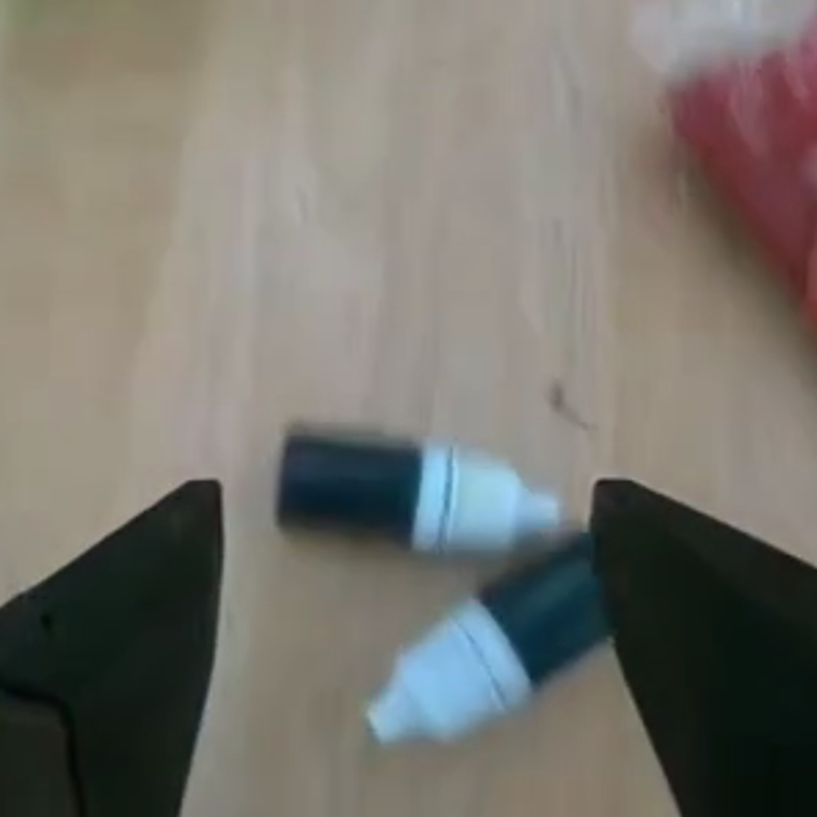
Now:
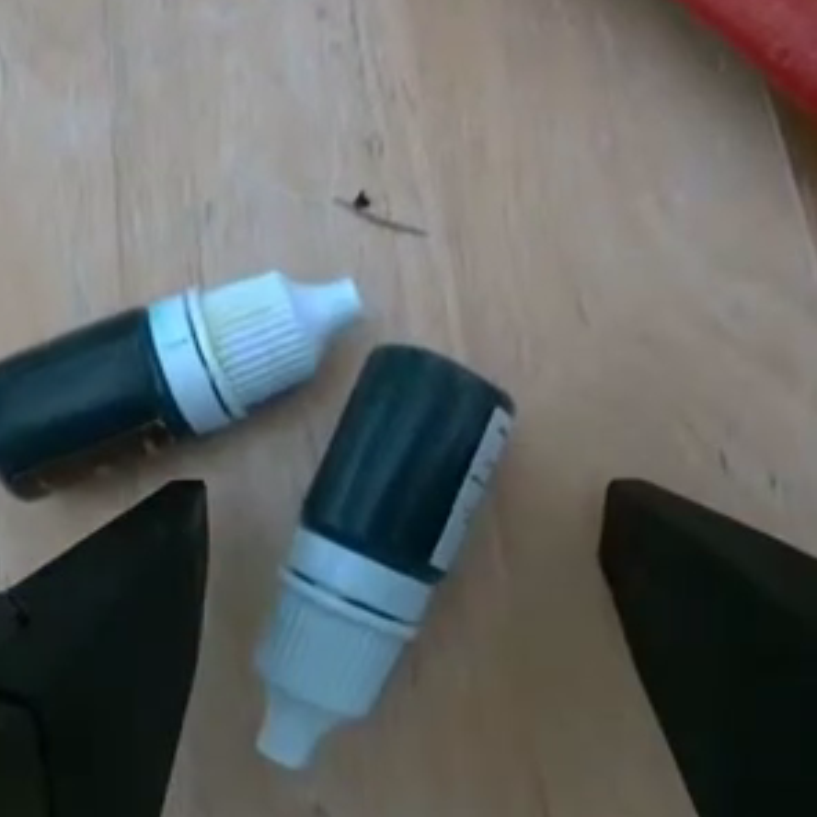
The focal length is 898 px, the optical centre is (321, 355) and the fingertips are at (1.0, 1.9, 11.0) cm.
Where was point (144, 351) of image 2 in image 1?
[410, 477]
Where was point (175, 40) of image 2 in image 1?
[438, 231]
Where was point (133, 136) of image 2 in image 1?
[397, 295]
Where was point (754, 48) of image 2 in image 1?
out of view
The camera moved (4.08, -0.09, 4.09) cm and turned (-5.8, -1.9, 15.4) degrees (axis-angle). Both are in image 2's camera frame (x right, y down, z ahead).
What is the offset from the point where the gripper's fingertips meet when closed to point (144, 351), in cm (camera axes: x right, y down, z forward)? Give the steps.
Match in image 1: (410, 477)
Lens distortion: small
With the camera's turn undone = (410, 477) rotated by (5.8, 1.9, -15.4) degrees = (456, 355)
Disparity in x = 456 - 144 = 312 px
Pixels from centre = 456 - 321 = 135 px
Depth = (focal length * move right - pixels from centre * move ahead) / disparity = (898 * 4.08 - 135 * 4.09) / 312 = (3663.84 - 552.15) / 312 = 3111.69 / 312 = 10.0 cm
Right of the camera = (x - centre x) * depth / focal length = (144 - 321) * 10.0 / 898 = -2.0 cm
Down from the camera = (y - centre y) * depth / focal length = (351 - 355) * 10.0 / 898 = 0.0 cm
From the fingertips = (right, down, depth) - fingertips = (-2.0, 0.0, 10.0) - (1.0, 1.9, 11.0) = (-3.0, -1.9, -1.0) cm
Between the fingers? no
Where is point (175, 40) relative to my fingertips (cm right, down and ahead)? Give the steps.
Match in image 1: (438, 231)
Lens distortion: small
With the camera's turn undone = (438, 231) rotated by (5.8, 1.9, -15.4) degrees = (420, 105)
Disparity in x = 420 - 175 = 245 px
Pixels from centre = 420 - 321 = 99 px
Depth = (focal length * move right - pixels from centre * move ahead) / disparity = (898 * 4.08 - 99 * 4.09) / 245 = (3663.84 - 404.91) / 245 = 3258.93 / 245 = 13.3 cm
Right of the camera = (x - centre x) * depth / focal length = (175 - 321) * 13.3 / 898 = -2.2 cm
Down from the camera = (y - centre y) * depth / focal length = (40 - 355) * 13.3 / 898 = -4.7 cm
From the fingertips = (right, down, depth) - fingertips = (-2.2, -4.7, 13.3) - (1.0, 1.9, 11.0) = (-3.2, -6.6, 2.3) cm
Between the fingers? no
